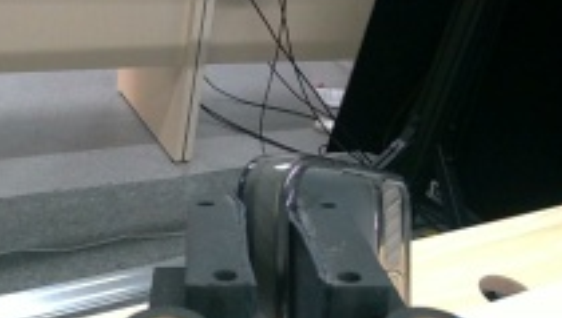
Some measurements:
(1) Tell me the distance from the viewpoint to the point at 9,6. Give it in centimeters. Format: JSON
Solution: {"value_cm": 135.4}
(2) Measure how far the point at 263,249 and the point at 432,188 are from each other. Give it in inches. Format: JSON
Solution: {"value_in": 60.6}
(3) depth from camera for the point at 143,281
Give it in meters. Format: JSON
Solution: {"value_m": 1.345}
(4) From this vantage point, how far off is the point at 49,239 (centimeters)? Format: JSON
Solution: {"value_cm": 140.4}
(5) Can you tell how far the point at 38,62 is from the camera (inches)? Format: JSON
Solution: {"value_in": 57.6}
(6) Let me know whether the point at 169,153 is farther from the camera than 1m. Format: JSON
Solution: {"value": true}
